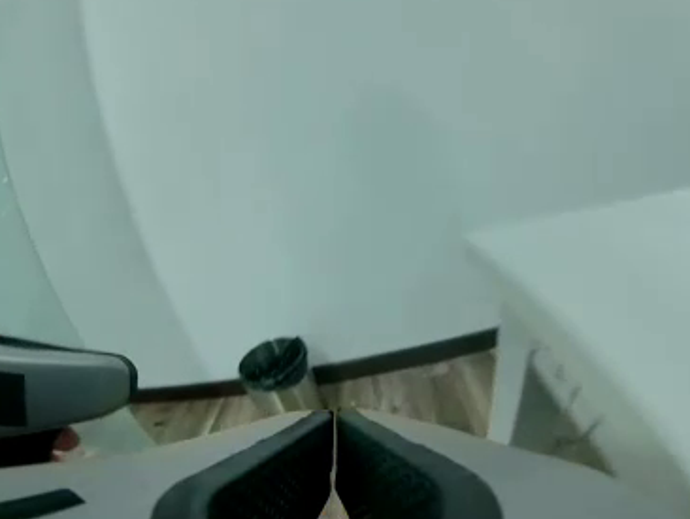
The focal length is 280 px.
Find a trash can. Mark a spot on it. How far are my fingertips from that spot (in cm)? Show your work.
Where the fingertips would meet: pixel (321, 401), depth ≈ 10.7 cm
Trash can: pixel (276, 355), depth ≈ 100.5 cm
Forward = object depth − fingertip depth = 100.5 − 10.7 = 89.8 cm
Right of the fingertips ≈ -22.4 cm
Down from the fingertips ≈ 27.1 cm
Distance = √(forward² + right² + down²) = √(89.8² + (-22.4)² + 27.1²) = 96.4 cm
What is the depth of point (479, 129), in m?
0.79
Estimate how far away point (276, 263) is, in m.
0.97
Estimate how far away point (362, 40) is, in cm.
70.4
